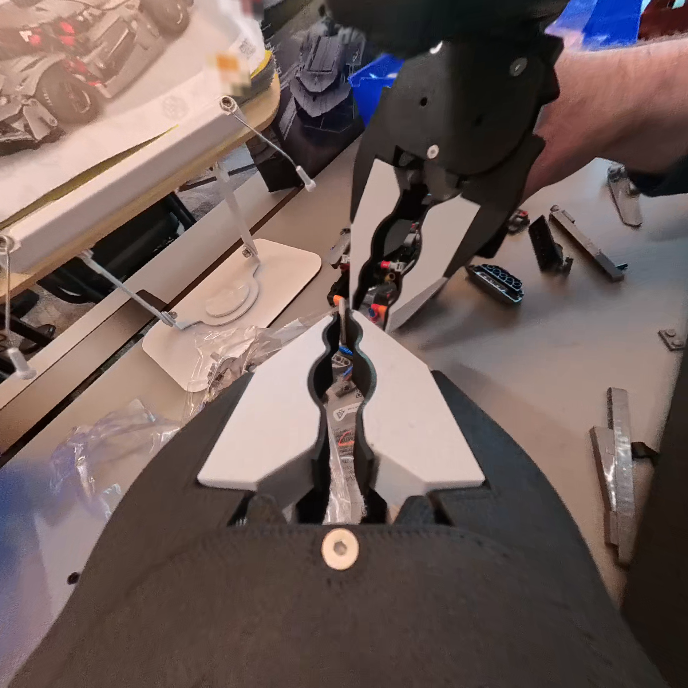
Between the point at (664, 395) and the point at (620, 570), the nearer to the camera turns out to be the point at (620, 570).
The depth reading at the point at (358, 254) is 20.1 centimeters.
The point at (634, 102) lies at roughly 16.5 centimeters from the camera.
